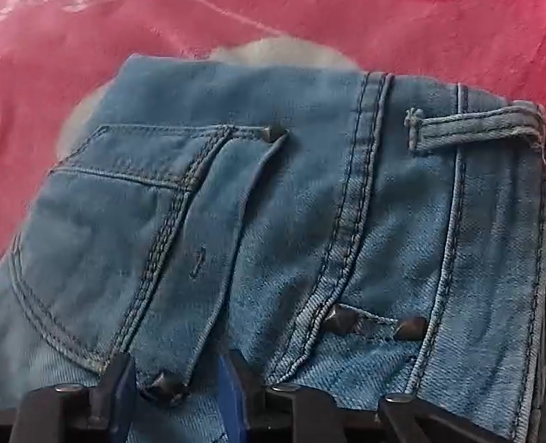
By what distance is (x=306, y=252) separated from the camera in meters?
0.172

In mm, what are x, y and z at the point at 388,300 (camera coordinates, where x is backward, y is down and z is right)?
(-157, 24, 36)

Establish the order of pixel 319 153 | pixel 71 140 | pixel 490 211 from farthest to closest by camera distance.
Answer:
pixel 71 140 → pixel 319 153 → pixel 490 211

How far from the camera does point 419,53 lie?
0.273 meters

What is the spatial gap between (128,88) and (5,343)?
141 mm

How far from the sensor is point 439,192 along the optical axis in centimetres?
16.6

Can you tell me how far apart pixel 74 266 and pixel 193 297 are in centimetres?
5.5

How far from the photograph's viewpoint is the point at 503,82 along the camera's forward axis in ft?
0.803

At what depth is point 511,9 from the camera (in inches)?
11.06

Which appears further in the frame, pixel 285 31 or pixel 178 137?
pixel 285 31

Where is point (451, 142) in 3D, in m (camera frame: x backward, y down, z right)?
(-0.168, -0.026, 0.061)

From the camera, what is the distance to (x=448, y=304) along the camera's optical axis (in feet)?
0.492

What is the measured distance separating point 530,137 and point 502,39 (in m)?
0.141

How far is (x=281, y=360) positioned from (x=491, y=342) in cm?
6.3

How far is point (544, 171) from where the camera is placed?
155mm

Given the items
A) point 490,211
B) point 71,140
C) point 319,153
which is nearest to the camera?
point 490,211

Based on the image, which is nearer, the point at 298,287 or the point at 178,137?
the point at 298,287

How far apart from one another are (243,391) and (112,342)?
85 mm

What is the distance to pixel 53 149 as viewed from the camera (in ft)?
0.933

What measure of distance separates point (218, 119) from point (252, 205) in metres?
0.052

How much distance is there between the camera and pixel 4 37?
1.209 ft

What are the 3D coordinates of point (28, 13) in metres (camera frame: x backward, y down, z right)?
(-0.383, -0.182, -0.201)

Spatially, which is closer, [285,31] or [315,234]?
[315,234]
